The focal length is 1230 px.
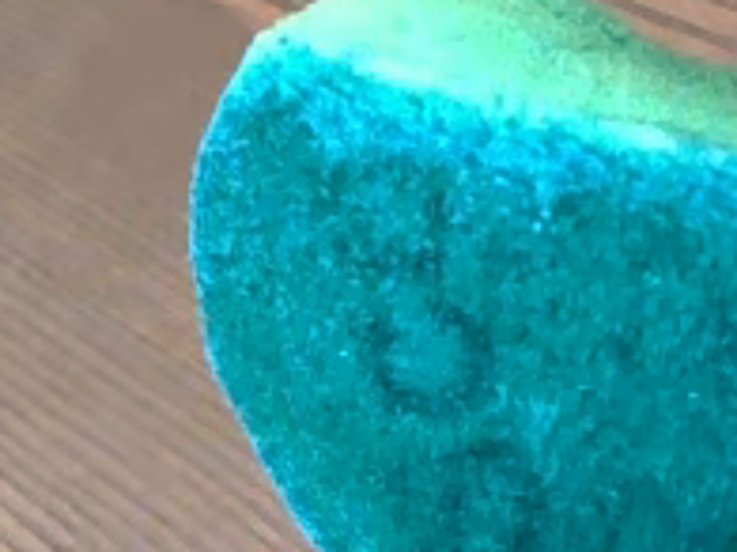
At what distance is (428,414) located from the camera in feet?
0.255

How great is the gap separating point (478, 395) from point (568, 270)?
0.033 ft

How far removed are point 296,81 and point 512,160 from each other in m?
0.015

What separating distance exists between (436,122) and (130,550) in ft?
1.038

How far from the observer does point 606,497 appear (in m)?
0.076

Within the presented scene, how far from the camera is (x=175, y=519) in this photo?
36.5 cm

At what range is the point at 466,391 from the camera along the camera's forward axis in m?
0.076

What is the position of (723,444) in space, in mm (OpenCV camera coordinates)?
(22, 10, 73)

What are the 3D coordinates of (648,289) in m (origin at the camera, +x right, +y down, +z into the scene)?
(0.017, 0.001, 0.071)

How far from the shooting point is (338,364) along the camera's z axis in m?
0.080

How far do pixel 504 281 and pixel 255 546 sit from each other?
29.2 centimetres

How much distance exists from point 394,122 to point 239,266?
0.051ft

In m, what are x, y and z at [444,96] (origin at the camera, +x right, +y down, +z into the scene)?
(0.005, -0.011, 0.073)

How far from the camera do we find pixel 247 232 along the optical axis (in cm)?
8.1

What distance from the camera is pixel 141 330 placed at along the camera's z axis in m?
0.393

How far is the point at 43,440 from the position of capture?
15.48 inches

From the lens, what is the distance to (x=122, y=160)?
1.374ft
